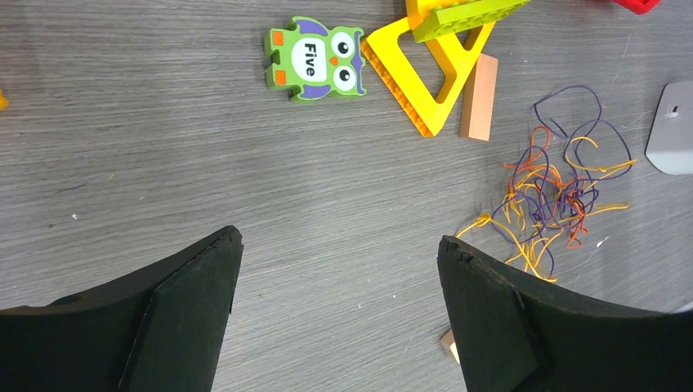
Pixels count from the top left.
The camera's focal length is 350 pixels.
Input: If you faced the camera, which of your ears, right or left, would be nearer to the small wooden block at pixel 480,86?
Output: left
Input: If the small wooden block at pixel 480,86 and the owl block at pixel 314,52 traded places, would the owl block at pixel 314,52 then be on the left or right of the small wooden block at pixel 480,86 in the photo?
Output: right
